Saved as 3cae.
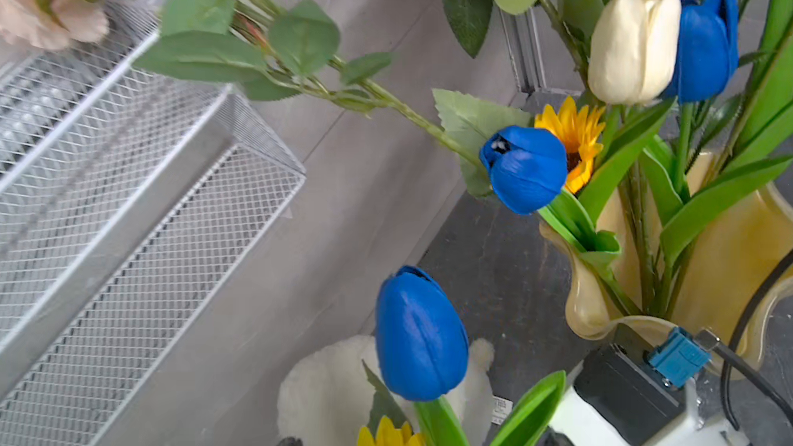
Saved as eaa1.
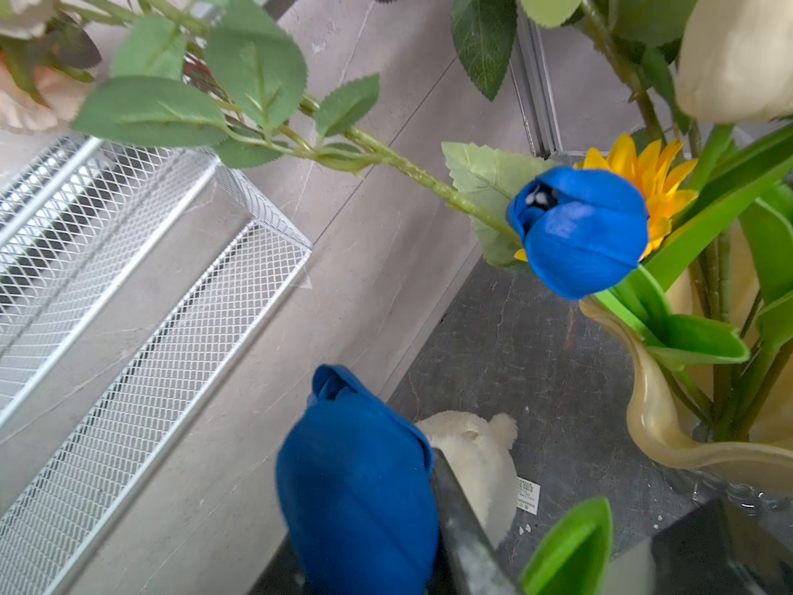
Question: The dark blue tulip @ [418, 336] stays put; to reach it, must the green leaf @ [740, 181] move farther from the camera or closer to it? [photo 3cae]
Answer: closer

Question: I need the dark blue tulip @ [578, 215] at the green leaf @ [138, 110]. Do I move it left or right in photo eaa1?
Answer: left

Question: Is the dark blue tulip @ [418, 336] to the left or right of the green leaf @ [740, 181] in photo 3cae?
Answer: left

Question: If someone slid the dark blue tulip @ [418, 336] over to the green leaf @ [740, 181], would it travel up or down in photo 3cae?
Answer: up

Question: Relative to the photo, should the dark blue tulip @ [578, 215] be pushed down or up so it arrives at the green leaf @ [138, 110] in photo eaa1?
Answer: up

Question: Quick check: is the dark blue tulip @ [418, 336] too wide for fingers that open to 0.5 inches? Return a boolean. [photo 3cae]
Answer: true

